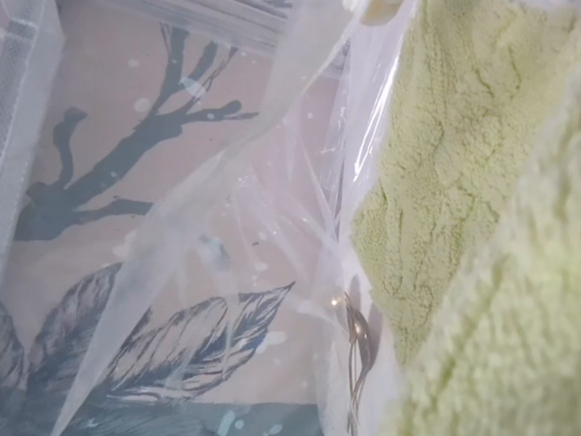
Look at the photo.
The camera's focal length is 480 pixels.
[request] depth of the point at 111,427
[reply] 551 mm
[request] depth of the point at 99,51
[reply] 682 mm
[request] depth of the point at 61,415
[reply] 549 mm
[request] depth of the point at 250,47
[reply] 727 mm
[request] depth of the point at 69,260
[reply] 600 mm
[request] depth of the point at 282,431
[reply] 575 mm
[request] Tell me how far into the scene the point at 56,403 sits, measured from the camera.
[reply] 553 mm
